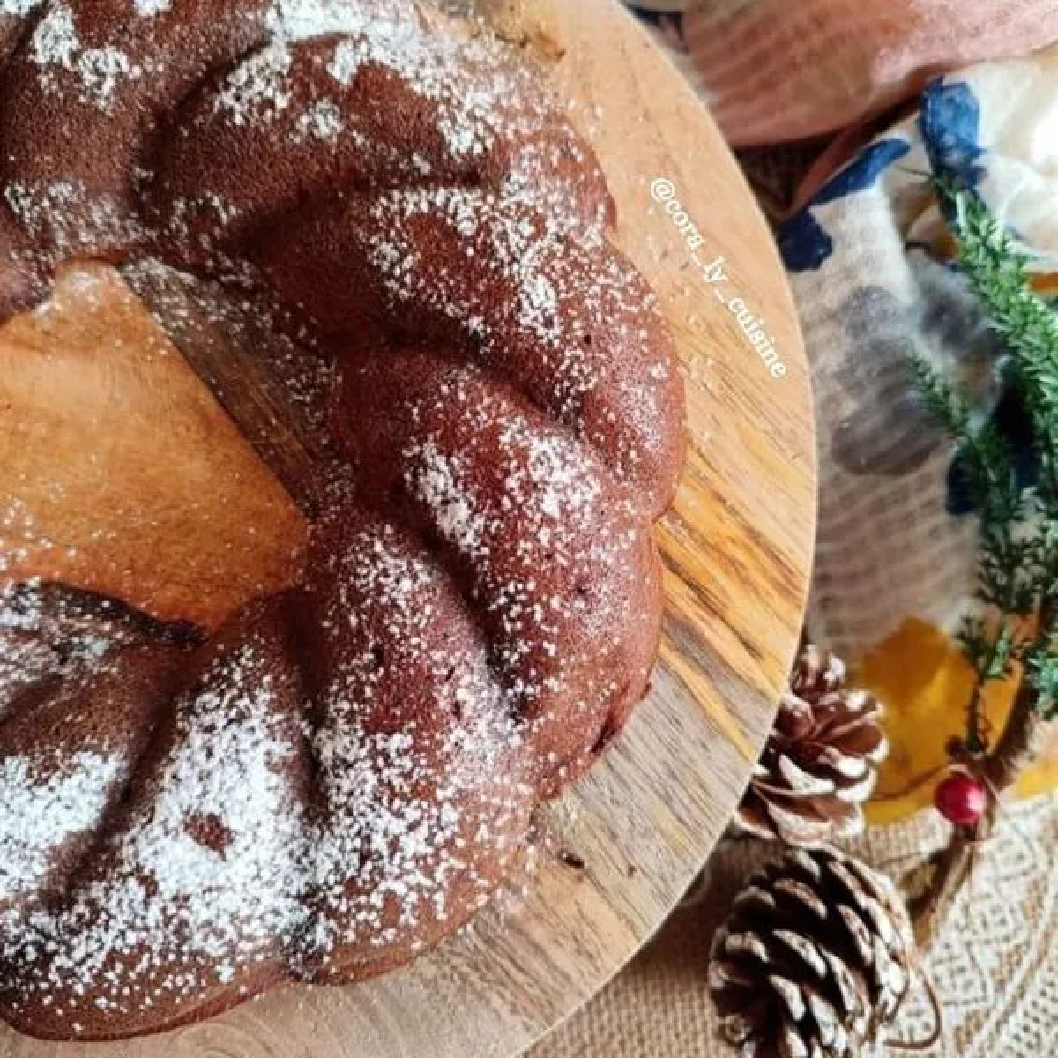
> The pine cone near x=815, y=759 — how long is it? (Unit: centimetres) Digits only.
4.3
